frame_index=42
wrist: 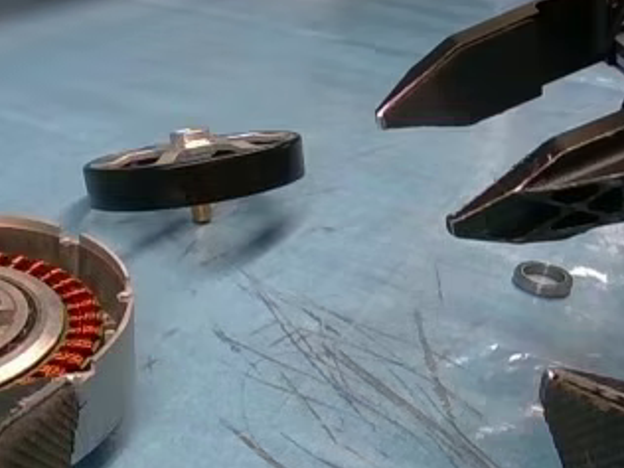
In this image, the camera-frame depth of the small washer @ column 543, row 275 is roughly 0.306 meters.
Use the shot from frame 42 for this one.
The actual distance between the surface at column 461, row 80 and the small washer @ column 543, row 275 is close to 0.105 meters.
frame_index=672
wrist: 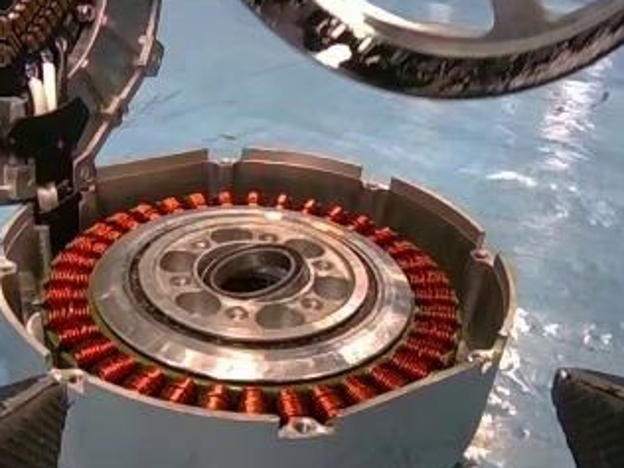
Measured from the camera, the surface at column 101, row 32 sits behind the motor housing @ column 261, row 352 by 0.036 meters.
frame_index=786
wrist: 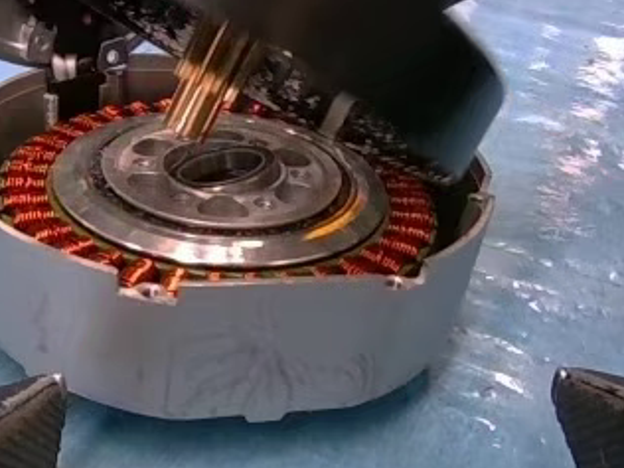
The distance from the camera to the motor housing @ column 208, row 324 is 0.102 meters.
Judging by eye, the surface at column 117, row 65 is 0.156 meters from the camera.
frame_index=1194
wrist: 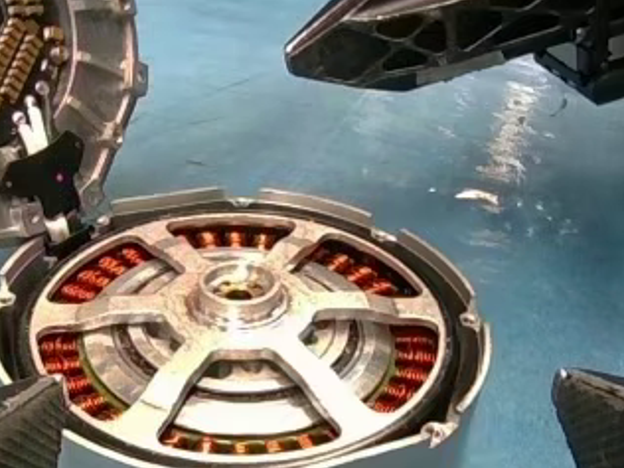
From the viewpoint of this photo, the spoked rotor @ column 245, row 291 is 0.146 meters away.
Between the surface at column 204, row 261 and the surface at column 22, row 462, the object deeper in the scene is the surface at column 204, row 261.
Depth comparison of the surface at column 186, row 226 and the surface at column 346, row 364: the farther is the surface at column 186, row 226.
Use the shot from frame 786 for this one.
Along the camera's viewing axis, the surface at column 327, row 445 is 0.121 meters out.
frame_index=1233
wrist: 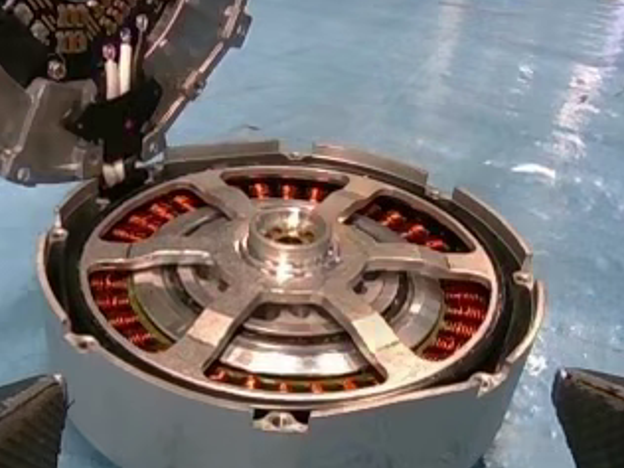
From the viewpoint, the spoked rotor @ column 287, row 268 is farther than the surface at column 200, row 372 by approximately 0.022 meters.
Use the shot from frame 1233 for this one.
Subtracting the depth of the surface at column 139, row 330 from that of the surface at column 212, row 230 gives 0.025 meters.
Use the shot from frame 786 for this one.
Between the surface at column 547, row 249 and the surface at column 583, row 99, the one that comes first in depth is the surface at column 547, row 249.
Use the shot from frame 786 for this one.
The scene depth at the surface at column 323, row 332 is 0.107 meters.
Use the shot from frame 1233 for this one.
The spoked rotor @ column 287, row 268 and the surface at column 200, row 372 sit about 0.030 meters from each other.
